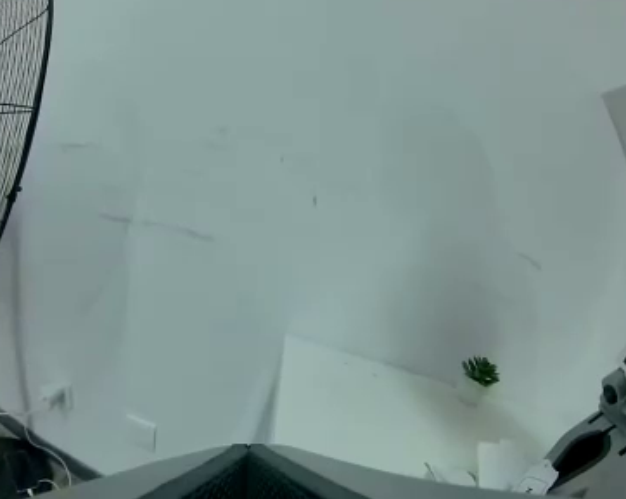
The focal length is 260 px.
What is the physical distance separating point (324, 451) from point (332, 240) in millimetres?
346

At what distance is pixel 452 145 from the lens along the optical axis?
500 mm

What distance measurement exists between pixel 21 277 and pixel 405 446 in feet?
2.884

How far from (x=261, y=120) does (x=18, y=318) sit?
791 millimetres

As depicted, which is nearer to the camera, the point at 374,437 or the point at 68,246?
the point at 374,437

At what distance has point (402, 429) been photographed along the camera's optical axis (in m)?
0.276

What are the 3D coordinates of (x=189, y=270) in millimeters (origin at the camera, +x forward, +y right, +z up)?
(454, -229, -32)

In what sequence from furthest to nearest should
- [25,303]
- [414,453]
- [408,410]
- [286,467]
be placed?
[25,303] > [408,410] > [414,453] > [286,467]

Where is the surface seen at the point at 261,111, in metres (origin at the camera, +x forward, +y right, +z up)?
(0.472, -0.081, 0.257)

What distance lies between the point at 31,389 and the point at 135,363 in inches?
17.44

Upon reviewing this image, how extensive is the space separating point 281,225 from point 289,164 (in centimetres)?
10.9

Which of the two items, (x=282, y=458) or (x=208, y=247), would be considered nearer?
(x=282, y=458)

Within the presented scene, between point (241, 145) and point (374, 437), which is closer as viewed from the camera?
point (374, 437)

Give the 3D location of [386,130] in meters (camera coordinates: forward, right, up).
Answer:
(0.490, 0.137, 0.217)

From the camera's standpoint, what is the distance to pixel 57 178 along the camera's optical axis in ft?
1.405

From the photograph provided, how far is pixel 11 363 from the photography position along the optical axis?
0.390m

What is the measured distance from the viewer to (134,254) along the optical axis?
0.444 m

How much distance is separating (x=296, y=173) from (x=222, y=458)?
0.457m

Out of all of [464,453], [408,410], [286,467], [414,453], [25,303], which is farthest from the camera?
[25,303]

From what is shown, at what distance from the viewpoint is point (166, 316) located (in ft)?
1.465

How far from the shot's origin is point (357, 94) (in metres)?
0.486

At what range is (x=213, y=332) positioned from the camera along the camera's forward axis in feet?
1.493

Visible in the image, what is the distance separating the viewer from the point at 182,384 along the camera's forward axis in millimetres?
444
